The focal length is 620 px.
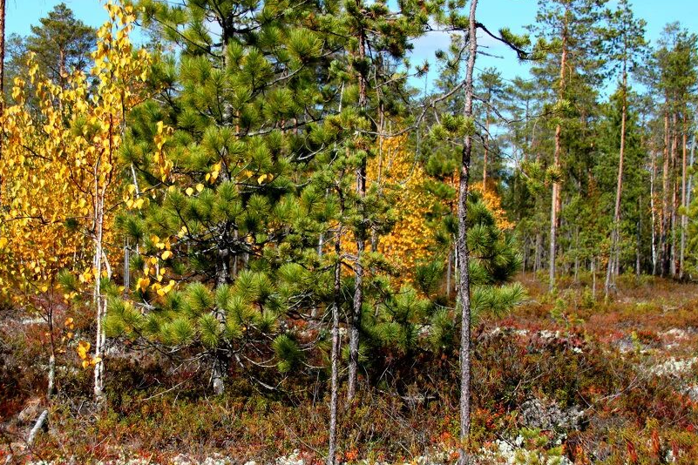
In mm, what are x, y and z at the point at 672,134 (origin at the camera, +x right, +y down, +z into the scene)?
(20514, -6281, 42023)

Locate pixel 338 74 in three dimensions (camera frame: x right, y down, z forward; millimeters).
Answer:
(-127, -1761, 6899)

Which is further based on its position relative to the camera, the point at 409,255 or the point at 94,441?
the point at 409,255

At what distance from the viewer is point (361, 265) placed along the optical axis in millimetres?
6118

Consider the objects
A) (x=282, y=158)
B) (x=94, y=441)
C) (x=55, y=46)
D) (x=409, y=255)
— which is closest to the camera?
(x=94, y=441)

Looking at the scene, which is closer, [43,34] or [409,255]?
[409,255]

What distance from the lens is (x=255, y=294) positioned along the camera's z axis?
23.9 feet

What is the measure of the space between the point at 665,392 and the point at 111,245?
8.29m

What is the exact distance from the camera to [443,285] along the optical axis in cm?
2628

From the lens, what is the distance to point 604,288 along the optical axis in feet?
89.5

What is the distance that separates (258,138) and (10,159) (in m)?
2.91

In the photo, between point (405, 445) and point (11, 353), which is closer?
point (405, 445)

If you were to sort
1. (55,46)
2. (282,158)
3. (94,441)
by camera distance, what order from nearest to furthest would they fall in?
1. (94,441)
2. (282,158)
3. (55,46)

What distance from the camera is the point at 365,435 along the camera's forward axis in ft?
23.7

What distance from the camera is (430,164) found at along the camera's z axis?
20.1 feet

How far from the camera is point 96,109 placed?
616 centimetres

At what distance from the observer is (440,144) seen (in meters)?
6.02

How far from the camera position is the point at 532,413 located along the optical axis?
26.7ft

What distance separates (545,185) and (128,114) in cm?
506

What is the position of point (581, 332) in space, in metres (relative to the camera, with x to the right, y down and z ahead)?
(3.83, 1.66, 10.75)

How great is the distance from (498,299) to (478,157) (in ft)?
146

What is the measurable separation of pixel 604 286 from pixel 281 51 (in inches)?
933

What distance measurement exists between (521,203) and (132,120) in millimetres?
36657
